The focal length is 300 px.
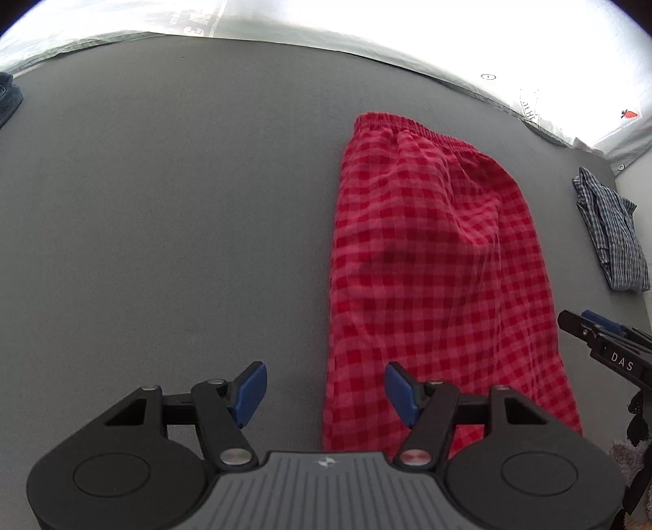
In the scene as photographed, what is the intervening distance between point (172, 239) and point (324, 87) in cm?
25.1

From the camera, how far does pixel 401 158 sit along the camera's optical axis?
0.660 ft

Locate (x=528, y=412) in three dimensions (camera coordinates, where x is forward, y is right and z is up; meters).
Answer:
(0.073, 0.063, -0.035)

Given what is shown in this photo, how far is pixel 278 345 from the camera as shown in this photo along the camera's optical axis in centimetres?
18.5

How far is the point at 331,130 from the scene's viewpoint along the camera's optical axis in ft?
0.868

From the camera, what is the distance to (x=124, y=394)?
0.484ft

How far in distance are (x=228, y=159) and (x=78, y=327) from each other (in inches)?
6.74

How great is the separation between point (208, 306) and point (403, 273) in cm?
12.4

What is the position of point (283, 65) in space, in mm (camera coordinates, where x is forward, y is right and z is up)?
(292, -50, 287)

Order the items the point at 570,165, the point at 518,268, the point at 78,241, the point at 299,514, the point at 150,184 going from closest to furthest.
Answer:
the point at 299,514 < the point at 78,241 < the point at 150,184 < the point at 518,268 < the point at 570,165

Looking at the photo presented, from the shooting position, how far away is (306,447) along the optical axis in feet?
0.552

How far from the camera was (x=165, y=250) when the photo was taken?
0.184m

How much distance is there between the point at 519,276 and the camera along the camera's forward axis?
0.822 ft

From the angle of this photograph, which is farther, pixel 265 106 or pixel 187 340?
pixel 265 106

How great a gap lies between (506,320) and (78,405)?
0.335 m

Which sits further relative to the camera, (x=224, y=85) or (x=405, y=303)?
(x=224, y=85)

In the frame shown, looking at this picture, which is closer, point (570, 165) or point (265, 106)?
point (265, 106)

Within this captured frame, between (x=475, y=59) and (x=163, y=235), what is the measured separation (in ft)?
1.658

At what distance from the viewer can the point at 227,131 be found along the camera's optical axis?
233 millimetres

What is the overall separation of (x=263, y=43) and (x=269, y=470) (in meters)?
0.467

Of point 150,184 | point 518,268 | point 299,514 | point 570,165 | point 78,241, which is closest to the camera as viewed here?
point 299,514

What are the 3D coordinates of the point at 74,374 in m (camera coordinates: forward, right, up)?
(0.140, -0.158, -0.048)

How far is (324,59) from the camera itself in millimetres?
320
